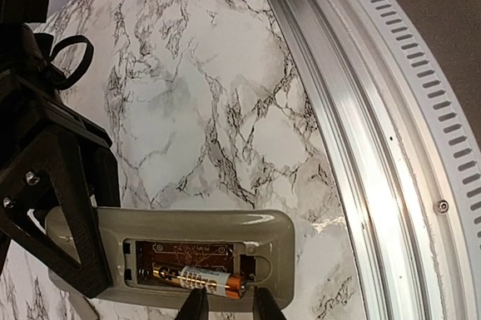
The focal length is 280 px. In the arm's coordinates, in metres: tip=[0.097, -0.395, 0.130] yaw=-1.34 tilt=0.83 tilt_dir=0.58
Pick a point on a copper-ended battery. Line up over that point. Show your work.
Copper-ended battery: at (219, 283)
Spot straight below the gripper: (243, 294)
Gap right in the image ≈ -0.010 m
Gap up in the image ≈ 0.005 m
Image right, in the arm's axes = (cos(yaw), sin(yaw)) = (cos(-1.34), sin(-1.34)) = (0.229, -0.973)
Image up, in the arm's axes = (-sin(yaw), cos(yaw)) = (0.973, 0.229)
Move = gap right * image right + gap up * image up = -0.010 * (0.229, -0.973) + 0.005 * (0.973, 0.229) = (0.003, 0.011) m
New position = tip + move = (0.097, -0.395) + (0.003, 0.011) = (0.100, -0.384) m
Length of the move = sqrt(0.003^2 + 0.011^2) = 0.011 m
Lined up already (within 0.02 m)? 0.011 < 0.02, so yes
